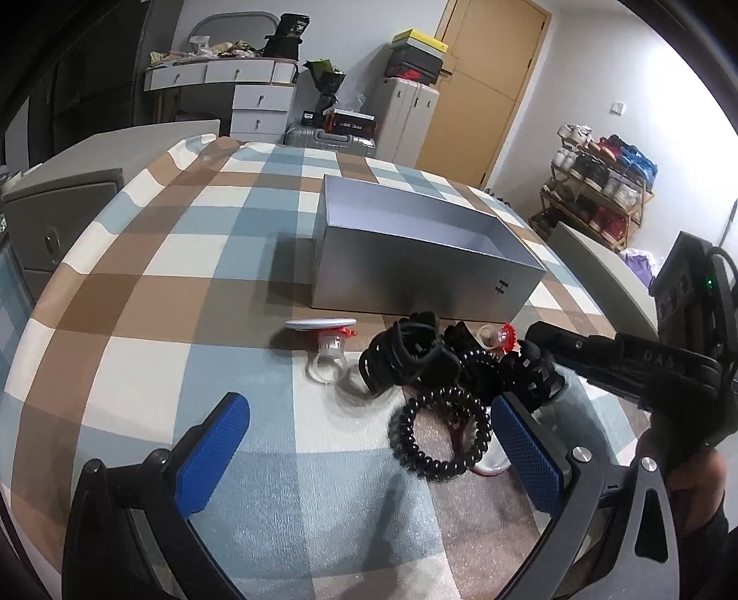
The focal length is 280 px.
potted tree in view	no
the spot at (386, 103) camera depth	132.6cm
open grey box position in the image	(425, 259)
